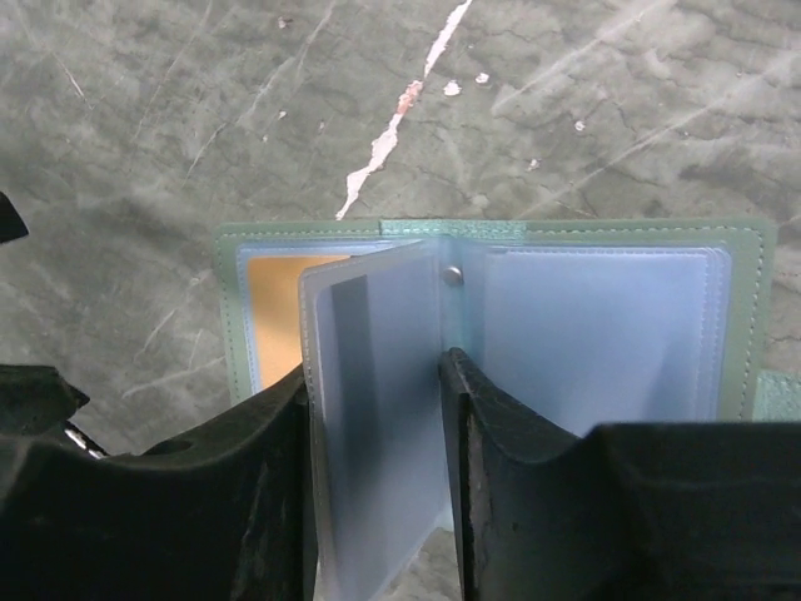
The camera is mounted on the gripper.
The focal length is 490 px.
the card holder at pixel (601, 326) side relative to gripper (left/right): Right
